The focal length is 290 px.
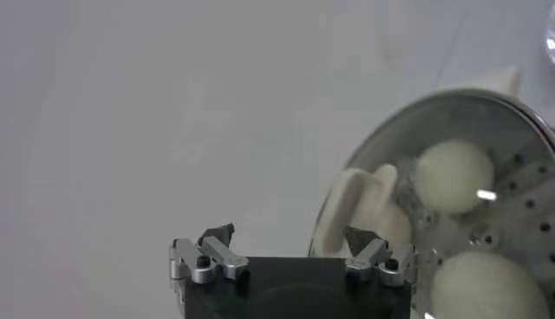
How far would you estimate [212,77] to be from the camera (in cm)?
52.5

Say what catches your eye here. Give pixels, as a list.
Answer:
- handle (364, 201)

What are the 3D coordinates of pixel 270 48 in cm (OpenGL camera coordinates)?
(-1.5, 21.3, -54.4)

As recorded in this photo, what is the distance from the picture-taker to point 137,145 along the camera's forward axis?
50.6cm

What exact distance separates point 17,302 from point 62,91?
365mm

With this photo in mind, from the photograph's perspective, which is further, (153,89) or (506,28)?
(506,28)

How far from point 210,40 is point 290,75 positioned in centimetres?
16.1

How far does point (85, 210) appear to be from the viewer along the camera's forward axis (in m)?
0.494

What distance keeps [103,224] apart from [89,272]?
8.8cm

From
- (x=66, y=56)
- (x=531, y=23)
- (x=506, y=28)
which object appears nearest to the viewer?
(x=66, y=56)

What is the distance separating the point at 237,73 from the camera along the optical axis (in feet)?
1.750

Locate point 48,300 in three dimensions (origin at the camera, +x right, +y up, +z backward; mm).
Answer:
(-398, -240, -487)

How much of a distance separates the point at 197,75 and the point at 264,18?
169 millimetres

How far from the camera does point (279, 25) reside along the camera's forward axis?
545mm

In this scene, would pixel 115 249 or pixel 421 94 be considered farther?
pixel 421 94

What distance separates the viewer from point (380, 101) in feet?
1.954

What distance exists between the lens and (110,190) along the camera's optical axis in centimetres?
50.1

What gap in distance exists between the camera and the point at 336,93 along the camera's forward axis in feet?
1.888
